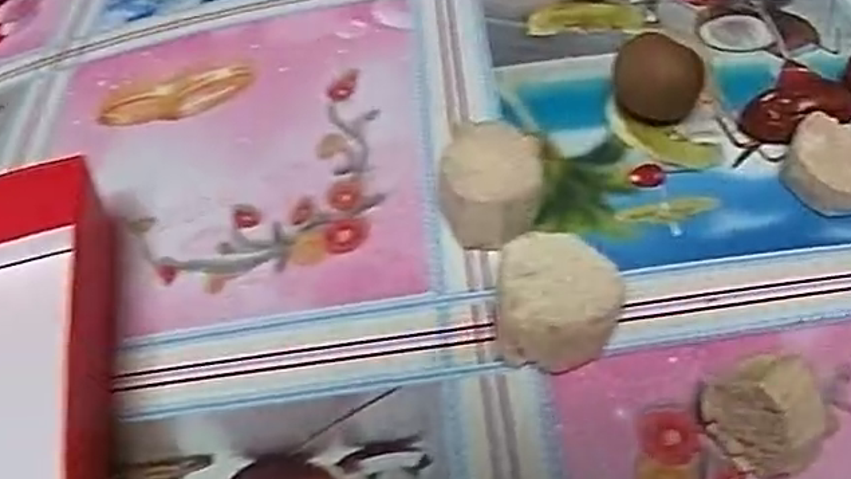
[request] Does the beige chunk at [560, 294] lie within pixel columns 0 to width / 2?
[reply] no
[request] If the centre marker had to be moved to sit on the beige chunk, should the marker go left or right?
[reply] right
